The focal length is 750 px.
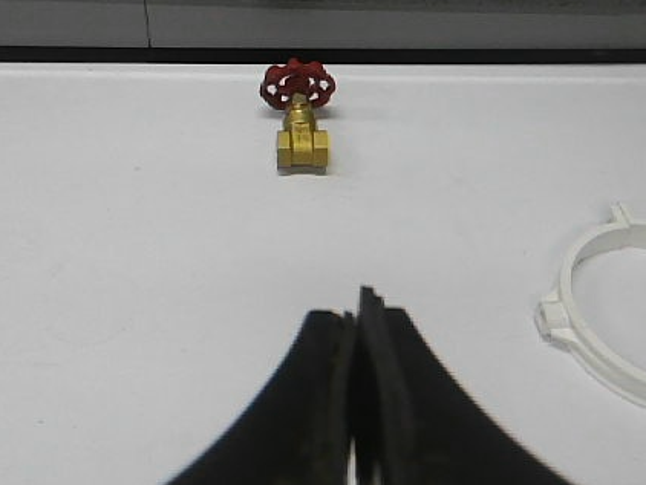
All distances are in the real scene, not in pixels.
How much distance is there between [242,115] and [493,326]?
0.234 meters

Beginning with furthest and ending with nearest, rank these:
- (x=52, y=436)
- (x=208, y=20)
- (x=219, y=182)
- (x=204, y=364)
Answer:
(x=208, y=20), (x=219, y=182), (x=204, y=364), (x=52, y=436)

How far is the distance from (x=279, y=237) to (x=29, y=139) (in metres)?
0.186

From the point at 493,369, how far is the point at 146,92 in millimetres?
315

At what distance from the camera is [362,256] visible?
453 millimetres

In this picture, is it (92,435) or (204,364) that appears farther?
(204,364)

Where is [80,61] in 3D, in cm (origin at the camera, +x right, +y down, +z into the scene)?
(-18.4, -13.7, 57.1)

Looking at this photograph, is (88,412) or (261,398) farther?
(88,412)

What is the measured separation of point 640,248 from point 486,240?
9.8cm

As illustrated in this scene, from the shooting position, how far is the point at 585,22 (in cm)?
56.7

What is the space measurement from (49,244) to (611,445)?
12.80 inches

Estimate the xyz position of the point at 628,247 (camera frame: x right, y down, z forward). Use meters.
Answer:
(0.192, 0.003, 0.467)

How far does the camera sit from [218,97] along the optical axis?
54.7 centimetres

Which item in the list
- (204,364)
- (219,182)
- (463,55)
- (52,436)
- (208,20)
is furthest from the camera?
(463,55)

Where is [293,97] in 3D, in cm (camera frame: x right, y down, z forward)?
(-2.1, -10.0, 51.1)

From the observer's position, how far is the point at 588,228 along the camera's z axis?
476 mm

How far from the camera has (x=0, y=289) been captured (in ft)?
1.389

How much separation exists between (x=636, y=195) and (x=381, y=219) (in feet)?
0.573

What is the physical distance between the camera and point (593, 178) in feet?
1.661

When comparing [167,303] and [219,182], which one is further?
[219,182]

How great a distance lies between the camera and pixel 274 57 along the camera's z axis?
57.9 centimetres

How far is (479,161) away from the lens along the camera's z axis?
0.514 metres

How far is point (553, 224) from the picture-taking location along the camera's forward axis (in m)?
0.478
